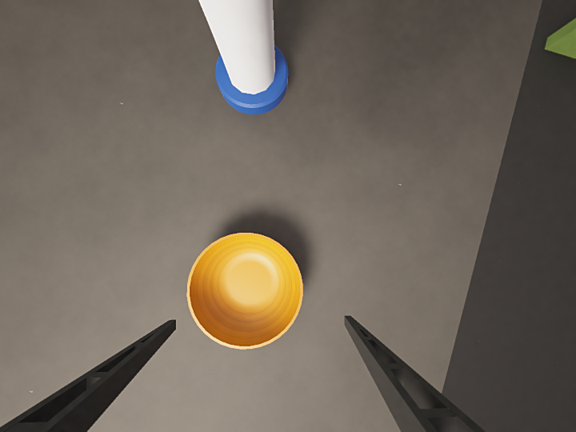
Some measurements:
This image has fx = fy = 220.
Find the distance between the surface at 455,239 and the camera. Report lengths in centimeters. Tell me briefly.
About 29.3cm from the camera.
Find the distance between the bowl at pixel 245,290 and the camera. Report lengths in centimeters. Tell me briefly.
About 28.0cm from the camera.
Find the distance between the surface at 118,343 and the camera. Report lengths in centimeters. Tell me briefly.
About 27.8cm from the camera.
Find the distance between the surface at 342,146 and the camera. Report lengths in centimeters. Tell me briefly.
About 29.2cm from the camera.
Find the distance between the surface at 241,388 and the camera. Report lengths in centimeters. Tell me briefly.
About 28.1cm from the camera.
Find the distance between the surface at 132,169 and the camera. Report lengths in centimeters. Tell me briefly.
About 28.4cm from the camera.
